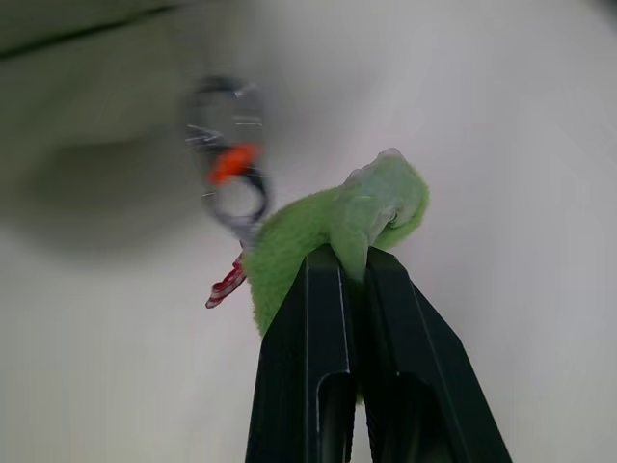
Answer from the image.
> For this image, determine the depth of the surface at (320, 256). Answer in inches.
3.2 inches
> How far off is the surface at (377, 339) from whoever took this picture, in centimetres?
6.4 centimetres
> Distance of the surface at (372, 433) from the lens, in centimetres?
6.8 centimetres
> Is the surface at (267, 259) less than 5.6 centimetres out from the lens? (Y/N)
N
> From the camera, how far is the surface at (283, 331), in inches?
2.6 inches
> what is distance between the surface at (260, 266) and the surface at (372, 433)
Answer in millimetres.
47 millimetres
